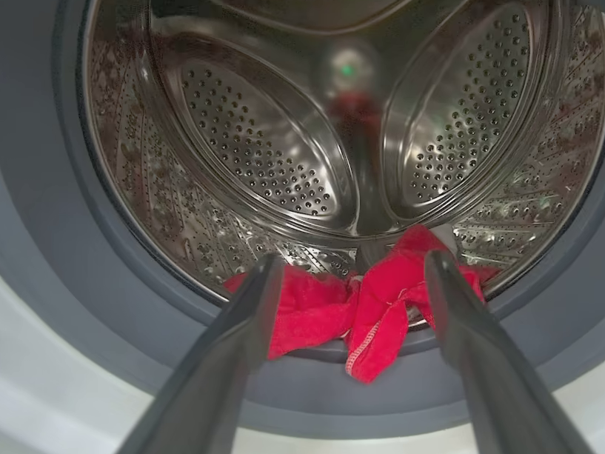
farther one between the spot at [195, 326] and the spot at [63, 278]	The spot at [195, 326]
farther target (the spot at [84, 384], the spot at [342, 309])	The spot at [342, 309]
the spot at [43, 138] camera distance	16.6 cm
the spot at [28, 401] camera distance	23.5 cm
